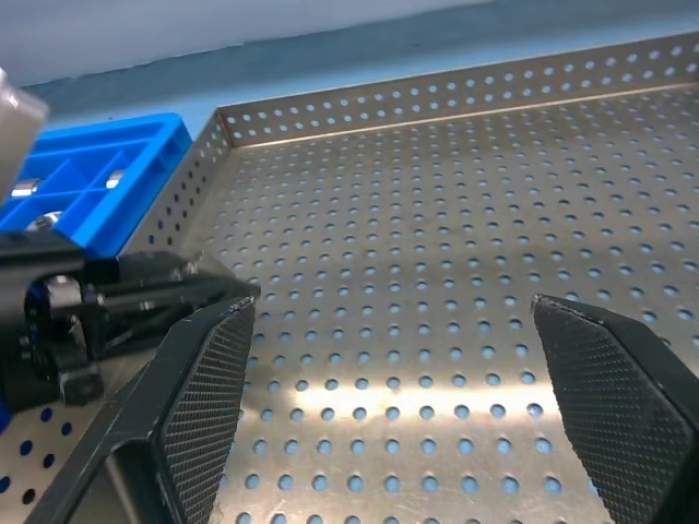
Next: the steel tray located at (458, 251) or the spot at (163, 395), which is closer to the camera?
(A) the spot at (163, 395)
(B) the steel tray located at (458, 251)
A
Next, the distance between the spot at (521, 474) and the steel tray located at (458, 251).
(A) 13.7 centimetres
(B) 24.3 centimetres
A
depth of the spot at (248, 205)
(A) 37.4 centimetres
(B) 61.9 centimetres
A
Ranking the spot at (546, 124) and the spot at (547, 322) by distance from the camera, which comes out farther?
(A) the spot at (547, 322)
(B) the spot at (546, 124)
B
Based on this photo, what's the distance between the spot at (259, 490) and the spot at (410, 448)?
(A) 3.6 centimetres
(B) 7.4 centimetres
B
Give me the depth of the spot at (410, 448).
(A) 19.9 centimetres
(B) 10.7 centimetres
A
Please determine how far apart the spot at (546, 124) and the spot at (163, 395) are.
(A) 37.4 centimetres
(B) 10.7 centimetres
(C) 16.2 centimetres
(D) 24.6 centimetres
A
What's the distance from my viewpoint to the spot at (521, 474)?
(A) 28.7 centimetres
(B) 17.9 centimetres
B
